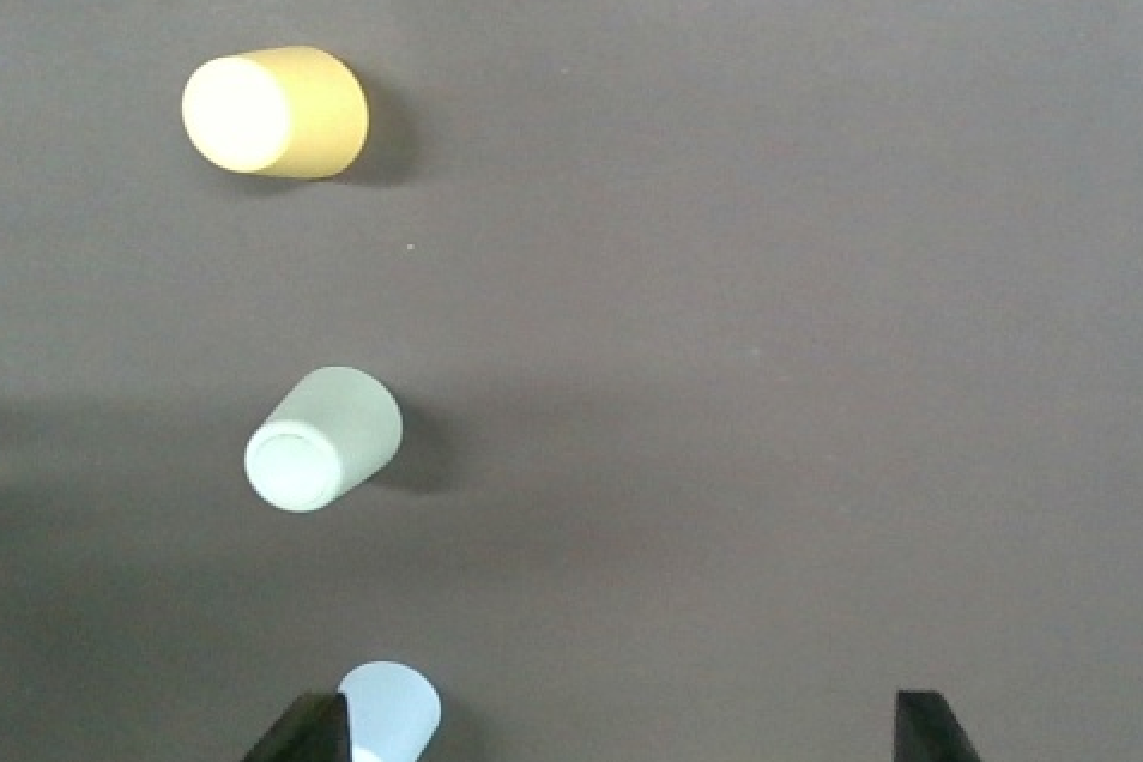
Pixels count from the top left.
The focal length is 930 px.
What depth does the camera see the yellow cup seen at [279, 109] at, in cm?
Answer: Roughly 47.0 cm from the viewpoint.
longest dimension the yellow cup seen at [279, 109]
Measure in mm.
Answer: I'd put the yellow cup seen at [279, 109] at 103 mm.
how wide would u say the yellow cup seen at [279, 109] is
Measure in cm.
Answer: 6.8 cm or so.
